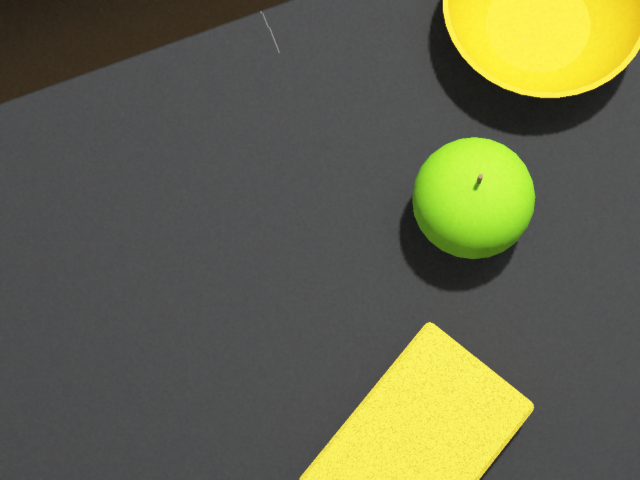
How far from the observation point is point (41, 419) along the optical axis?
0.571 m

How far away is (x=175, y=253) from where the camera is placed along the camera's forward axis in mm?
590

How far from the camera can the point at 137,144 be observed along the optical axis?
0.608 meters

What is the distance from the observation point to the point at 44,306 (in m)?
0.587

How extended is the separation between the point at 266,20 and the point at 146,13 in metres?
0.458

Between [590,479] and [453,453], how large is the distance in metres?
0.079

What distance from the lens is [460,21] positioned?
1.959 ft

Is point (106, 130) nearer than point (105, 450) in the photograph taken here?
No

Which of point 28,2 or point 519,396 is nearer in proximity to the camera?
point 519,396

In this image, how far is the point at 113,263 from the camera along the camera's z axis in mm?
591

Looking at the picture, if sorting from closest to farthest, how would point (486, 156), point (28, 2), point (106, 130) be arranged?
1. point (486, 156)
2. point (106, 130)
3. point (28, 2)

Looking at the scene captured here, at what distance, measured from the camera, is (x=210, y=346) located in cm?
57.7

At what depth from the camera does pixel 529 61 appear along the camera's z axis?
23.78 inches

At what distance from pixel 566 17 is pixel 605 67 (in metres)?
0.045

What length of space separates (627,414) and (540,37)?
22.1cm

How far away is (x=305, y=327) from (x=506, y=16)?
0.717 feet

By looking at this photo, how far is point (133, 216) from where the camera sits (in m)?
0.597

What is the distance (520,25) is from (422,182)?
132 millimetres

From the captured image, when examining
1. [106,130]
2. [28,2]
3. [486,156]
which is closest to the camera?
[486,156]

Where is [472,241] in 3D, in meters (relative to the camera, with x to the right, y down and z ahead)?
(0.079, 0.001, 0.537)

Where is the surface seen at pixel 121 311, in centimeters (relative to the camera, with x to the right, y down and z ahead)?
(-11.2, 4.0, 58.4)

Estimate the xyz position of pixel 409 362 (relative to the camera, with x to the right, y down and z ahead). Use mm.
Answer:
(47, 64, 543)
